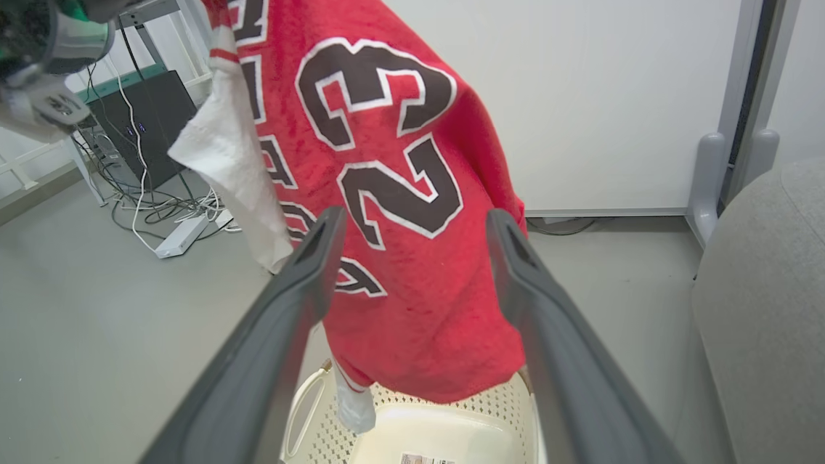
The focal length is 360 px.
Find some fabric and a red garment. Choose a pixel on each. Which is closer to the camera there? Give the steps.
Fabric: pixel (790, 285), depth ≈ 28.6 cm
Red garment: pixel (378, 134), depth ≈ 13.4 cm
Comparison: 13.4 < 28.6
Closer: red garment
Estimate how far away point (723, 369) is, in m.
0.375
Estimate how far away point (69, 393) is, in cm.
77.1
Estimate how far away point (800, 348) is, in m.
0.259
